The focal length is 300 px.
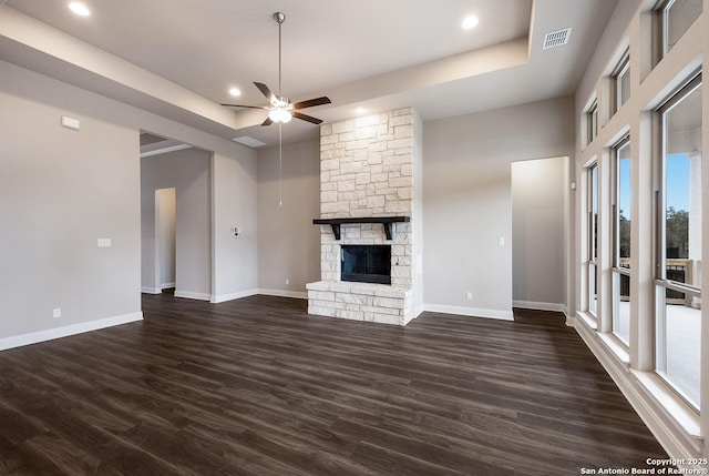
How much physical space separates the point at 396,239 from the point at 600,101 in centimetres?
294

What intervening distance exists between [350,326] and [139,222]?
384 cm

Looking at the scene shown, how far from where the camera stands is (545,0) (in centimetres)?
263

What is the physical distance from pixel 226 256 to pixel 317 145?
3.03 metres

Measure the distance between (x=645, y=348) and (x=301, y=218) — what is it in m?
5.52

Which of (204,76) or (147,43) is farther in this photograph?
(204,76)

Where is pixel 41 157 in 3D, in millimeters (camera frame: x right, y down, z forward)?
(-4001, -1034, 3809)

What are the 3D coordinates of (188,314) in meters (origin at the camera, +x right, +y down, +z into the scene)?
(-2.86, 1.32, 5.14)

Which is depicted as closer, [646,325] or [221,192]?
[646,325]

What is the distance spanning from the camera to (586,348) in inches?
135

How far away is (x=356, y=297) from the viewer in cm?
480

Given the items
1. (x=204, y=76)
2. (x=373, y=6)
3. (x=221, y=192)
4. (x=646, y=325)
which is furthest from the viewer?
(x=221, y=192)

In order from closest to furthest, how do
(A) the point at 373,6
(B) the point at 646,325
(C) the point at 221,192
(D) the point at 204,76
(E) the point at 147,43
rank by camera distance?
(B) the point at 646,325 < (A) the point at 373,6 < (E) the point at 147,43 < (D) the point at 204,76 < (C) the point at 221,192

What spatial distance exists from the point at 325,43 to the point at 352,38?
0.36 metres

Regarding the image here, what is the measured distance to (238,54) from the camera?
394 centimetres

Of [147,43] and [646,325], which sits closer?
[646,325]

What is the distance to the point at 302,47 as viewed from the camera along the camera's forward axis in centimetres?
375

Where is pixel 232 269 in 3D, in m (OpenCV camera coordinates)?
(-2.65, 0.67, 6.45)

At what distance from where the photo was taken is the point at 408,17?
3.24 metres

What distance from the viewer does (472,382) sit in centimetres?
268

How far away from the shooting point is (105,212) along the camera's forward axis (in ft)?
14.6

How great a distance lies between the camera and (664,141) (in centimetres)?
220

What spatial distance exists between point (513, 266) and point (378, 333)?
3.14m
